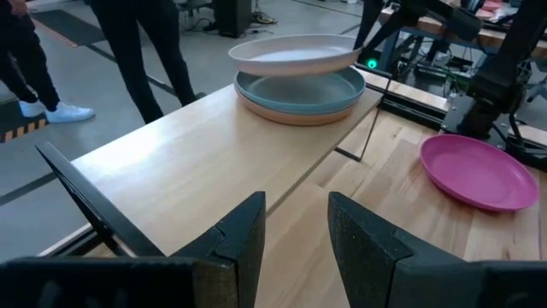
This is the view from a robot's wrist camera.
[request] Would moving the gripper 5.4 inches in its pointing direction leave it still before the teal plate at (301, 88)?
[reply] Yes
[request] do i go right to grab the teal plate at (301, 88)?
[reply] Yes
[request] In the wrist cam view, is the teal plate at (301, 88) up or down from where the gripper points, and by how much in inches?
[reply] 0.4 up
